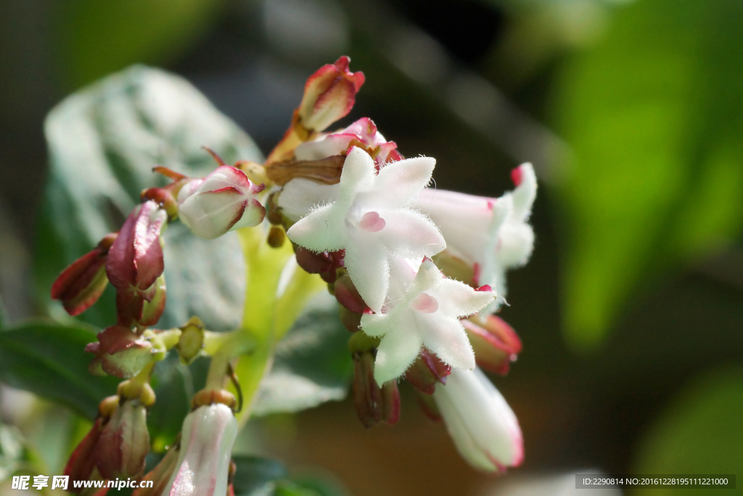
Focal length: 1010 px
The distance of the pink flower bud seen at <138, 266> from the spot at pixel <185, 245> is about 4 cm.
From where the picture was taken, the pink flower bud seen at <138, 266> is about 9 cm away.
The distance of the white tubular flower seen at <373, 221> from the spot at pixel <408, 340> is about 1 cm.
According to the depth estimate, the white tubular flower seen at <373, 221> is 9 cm from the camera.
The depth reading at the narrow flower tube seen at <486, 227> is 11 cm.
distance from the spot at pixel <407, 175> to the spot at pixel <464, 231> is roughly 2 cm
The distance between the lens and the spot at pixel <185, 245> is 14 cm.
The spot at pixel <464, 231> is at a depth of 11 cm.
